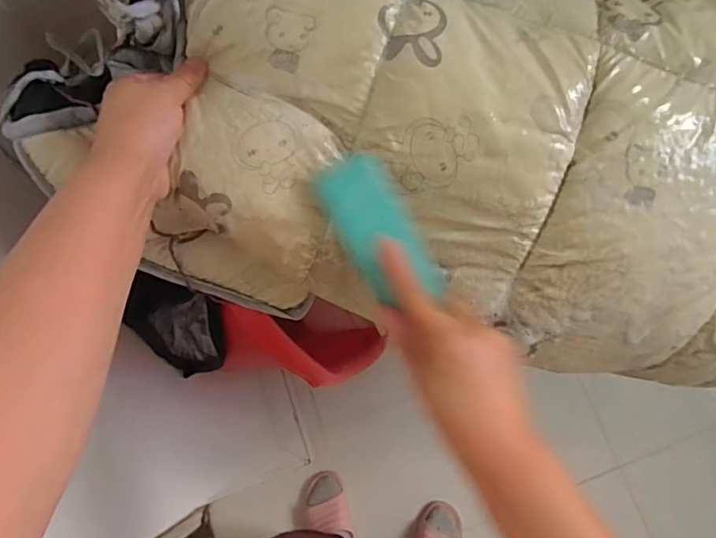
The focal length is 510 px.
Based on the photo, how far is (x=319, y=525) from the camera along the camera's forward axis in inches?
43.34

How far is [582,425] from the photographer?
3.574 feet

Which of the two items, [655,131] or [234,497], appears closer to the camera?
[655,131]

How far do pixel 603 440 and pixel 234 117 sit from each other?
3.452ft

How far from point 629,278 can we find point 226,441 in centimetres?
93.4

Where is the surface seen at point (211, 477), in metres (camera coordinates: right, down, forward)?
(-0.299, 0.425, 1.094)

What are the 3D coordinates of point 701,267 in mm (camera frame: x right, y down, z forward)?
(256, -1, 368)

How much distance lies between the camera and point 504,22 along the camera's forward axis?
1.129 feet

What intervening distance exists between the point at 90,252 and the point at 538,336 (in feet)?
1.021

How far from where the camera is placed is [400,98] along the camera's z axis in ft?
1.088

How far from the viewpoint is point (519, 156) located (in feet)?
1.105

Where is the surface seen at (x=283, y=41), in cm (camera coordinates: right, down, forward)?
(-4.9, -15.1, 33.5)

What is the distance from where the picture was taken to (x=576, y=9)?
1.185ft

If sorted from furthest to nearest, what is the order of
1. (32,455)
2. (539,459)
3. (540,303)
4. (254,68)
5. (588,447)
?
(588,447), (540,303), (254,68), (539,459), (32,455)

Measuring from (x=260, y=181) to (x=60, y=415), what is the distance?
0.172 metres

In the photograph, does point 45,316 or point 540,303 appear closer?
point 45,316

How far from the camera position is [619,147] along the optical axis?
1.112 feet

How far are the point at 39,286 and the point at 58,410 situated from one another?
0.206 feet

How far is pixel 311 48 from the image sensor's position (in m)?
0.333

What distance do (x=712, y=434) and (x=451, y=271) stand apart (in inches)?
40.47

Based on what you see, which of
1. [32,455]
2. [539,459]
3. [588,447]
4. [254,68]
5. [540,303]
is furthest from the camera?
[588,447]

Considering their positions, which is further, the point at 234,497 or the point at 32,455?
the point at 234,497

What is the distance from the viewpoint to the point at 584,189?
34.5 centimetres
